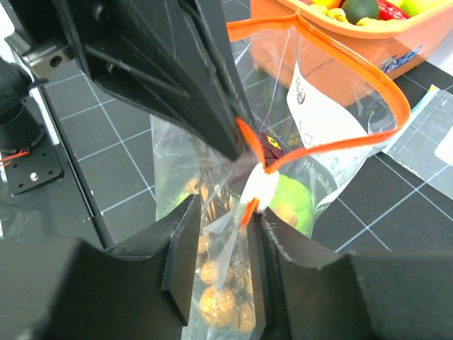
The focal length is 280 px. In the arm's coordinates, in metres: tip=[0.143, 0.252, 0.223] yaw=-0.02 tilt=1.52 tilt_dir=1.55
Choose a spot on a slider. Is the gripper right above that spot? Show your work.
Slider: at (258, 188)
Going straight down, the gripper lands at: (224, 294)
Gap right in the image ≈ 0.017 m
Gap up in the image ≈ -0.008 m, after correcting for the viewing angle (in raw pixels, the point is above the landing spot)
Image right, in the arm's axes = (cos(yaw), sin(yaw)) = (cos(-0.02), sin(-0.02)) = (1.000, -0.020)
Image up, in the arm's axes = (-sin(yaw), cos(yaw)) = (0.020, 1.000)
Move = gap right × image right + gap up × image up = 0.017 × (1.000, -0.020) + (-0.008) × (0.020, 1.000) = (0.017, -0.008) m
Goal = tip + move = (0.143, 0.252) + (0.017, -0.008) = (0.160, 0.244) m
Length of the move = √(0.017² + (-0.008)²) = 0.019 m
Lined up (within 0.02 m)? 0.019 < 0.02, so yes
